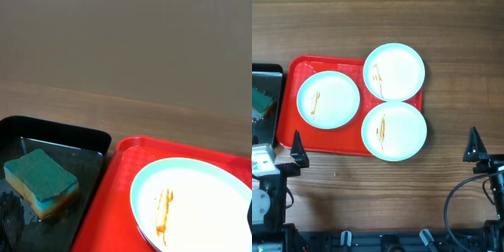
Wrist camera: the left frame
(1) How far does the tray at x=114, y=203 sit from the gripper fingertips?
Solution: 222 millimetres
